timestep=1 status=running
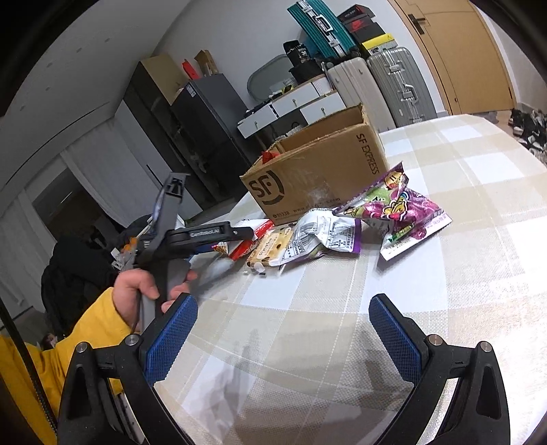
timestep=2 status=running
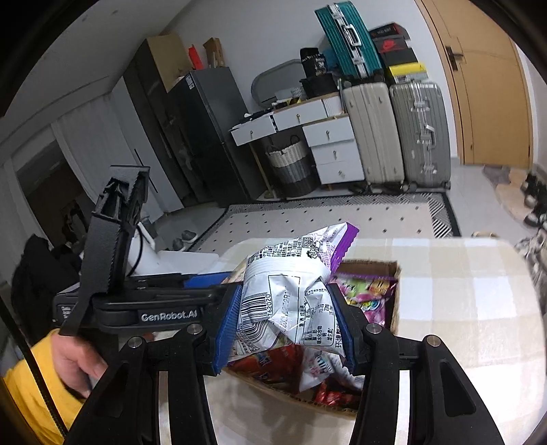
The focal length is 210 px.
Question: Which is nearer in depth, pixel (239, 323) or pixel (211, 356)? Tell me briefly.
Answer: Should be pixel (211, 356).

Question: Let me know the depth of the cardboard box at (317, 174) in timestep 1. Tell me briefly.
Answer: About 0.254m.

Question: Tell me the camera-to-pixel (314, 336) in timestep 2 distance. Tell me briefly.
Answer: Approximately 0.088m.

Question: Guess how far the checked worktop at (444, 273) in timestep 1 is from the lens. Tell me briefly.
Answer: It's roughly 0.129m from the lens.

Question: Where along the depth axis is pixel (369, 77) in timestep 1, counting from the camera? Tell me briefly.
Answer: It's roughly 1.085m from the lens.

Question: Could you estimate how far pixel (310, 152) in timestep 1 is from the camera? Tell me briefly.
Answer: I'd say 0.236m.

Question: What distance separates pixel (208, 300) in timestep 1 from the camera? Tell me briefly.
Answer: Somewhere near 0.293m.

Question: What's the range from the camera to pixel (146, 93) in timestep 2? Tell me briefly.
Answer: 1.724m, roughly.

